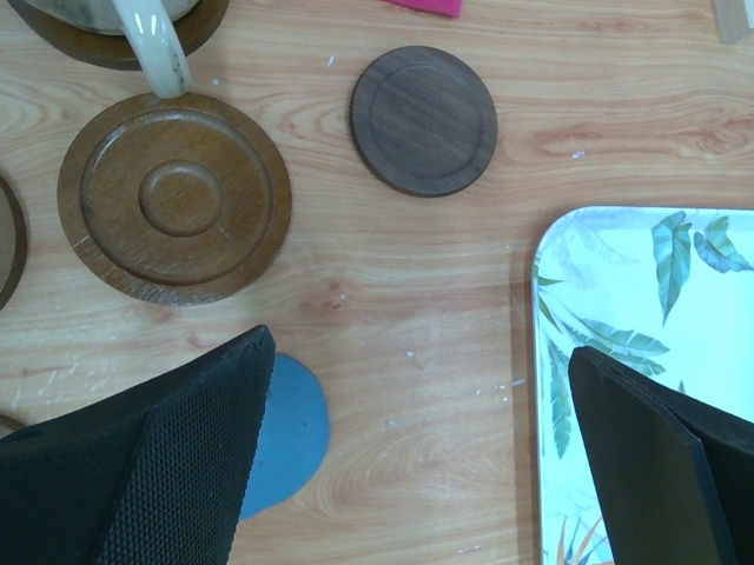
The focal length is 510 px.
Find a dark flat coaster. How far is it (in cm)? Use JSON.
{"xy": [424, 120], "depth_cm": 29.7}
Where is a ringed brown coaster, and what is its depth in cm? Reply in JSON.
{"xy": [174, 198], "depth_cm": 25.9}
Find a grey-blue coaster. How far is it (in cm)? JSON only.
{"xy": [292, 431], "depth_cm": 27.2}
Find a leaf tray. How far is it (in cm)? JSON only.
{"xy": [740, 318], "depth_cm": 35.1}
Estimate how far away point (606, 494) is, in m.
0.118
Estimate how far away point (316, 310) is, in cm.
28.1
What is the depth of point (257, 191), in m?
0.268
